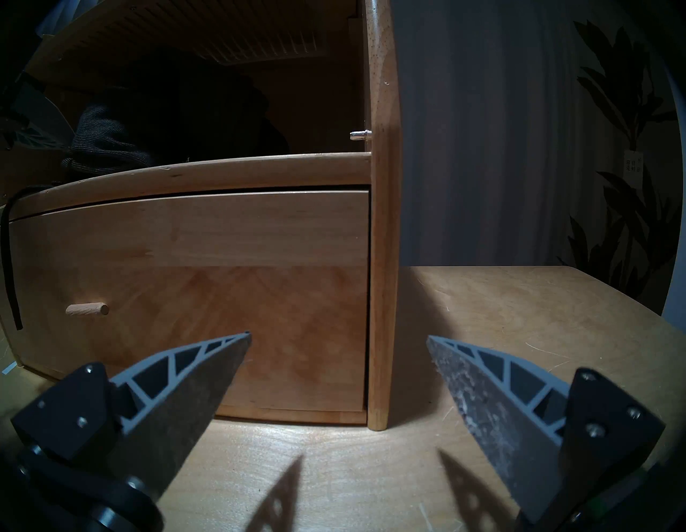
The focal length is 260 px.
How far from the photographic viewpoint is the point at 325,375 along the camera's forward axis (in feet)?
0.510

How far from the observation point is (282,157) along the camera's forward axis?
0.117 metres

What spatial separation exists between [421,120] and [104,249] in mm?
985

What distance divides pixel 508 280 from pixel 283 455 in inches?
16.93

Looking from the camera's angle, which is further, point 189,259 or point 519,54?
point 519,54

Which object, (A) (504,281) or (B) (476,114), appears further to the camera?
(B) (476,114)

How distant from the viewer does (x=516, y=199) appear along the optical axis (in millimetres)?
926

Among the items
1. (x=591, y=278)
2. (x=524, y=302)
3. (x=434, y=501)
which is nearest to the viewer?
(x=434, y=501)

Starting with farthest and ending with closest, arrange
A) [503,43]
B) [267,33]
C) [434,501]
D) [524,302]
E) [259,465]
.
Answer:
[503,43], [524,302], [267,33], [259,465], [434,501]

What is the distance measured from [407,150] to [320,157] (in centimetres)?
89.6

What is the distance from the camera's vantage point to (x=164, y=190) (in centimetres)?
12.3

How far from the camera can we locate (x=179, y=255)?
134 mm

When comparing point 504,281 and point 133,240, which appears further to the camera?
point 504,281

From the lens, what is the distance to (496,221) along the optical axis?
951mm

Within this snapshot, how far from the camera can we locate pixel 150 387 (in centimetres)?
6.5

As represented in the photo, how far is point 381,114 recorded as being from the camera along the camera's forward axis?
0.111 meters

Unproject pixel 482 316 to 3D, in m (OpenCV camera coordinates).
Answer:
(0.177, 0.065, 0.310)

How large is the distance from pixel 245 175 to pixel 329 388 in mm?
132

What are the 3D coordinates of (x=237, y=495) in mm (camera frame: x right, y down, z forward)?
(-56, 129, 122)

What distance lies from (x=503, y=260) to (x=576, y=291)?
2.248ft

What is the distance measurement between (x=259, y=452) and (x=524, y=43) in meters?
1.374

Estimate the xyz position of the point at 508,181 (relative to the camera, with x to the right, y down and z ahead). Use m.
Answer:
(0.635, -0.307, 0.910)

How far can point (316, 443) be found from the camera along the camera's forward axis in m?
0.159
